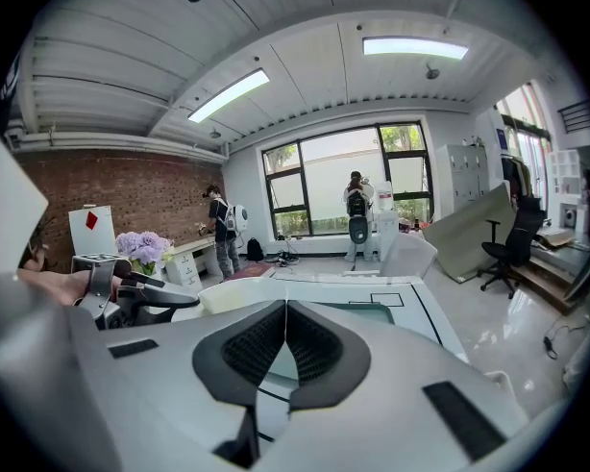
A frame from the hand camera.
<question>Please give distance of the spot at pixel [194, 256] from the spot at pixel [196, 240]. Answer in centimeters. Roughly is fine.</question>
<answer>About 35 centimeters.</answer>
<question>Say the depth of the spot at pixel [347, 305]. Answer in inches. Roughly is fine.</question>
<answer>About 16 inches.</answer>
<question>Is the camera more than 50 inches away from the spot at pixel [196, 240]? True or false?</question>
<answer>True.</answer>
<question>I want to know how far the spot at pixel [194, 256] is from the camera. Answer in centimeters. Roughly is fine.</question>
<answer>About 260 centimeters.</answer>
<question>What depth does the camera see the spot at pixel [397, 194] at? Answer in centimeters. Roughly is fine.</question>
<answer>About 257 centimeters.</answer>
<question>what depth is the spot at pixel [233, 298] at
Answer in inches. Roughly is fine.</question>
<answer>About 8 inches.</answer>
